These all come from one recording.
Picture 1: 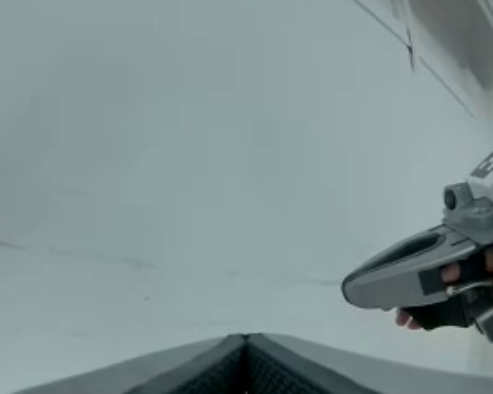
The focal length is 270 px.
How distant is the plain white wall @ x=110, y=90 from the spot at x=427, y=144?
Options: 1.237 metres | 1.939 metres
1.237 metres

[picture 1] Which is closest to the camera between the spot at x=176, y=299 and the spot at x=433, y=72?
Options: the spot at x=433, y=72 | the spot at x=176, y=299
the spot at x=176, y=299

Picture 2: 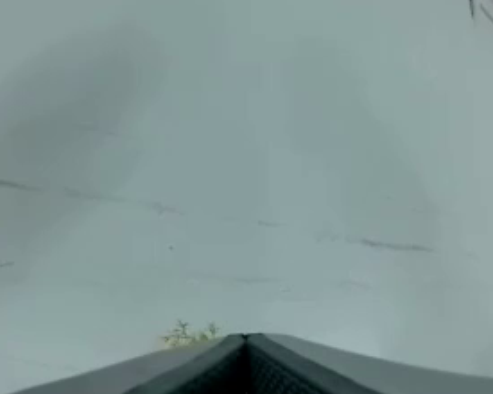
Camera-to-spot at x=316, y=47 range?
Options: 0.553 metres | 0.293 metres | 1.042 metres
0.553 metres

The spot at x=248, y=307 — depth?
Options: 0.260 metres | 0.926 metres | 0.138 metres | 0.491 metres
0.491 metres

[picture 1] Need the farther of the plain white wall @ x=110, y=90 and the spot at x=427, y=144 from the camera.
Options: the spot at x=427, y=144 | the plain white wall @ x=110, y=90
the spot at x=427, y=144

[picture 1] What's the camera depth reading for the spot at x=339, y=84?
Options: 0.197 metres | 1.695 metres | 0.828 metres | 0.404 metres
0.828 metres

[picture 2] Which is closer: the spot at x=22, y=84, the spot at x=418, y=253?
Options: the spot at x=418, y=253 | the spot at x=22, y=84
the spot at x=22, y=84

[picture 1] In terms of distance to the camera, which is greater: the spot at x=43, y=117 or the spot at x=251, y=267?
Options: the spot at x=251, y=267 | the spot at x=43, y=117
the spot at x=251, y=267

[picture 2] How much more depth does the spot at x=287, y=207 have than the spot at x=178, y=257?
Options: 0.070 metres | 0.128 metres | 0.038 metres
0.070 metres

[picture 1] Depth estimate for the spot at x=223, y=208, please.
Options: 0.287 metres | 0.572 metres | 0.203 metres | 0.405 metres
0.572 metres

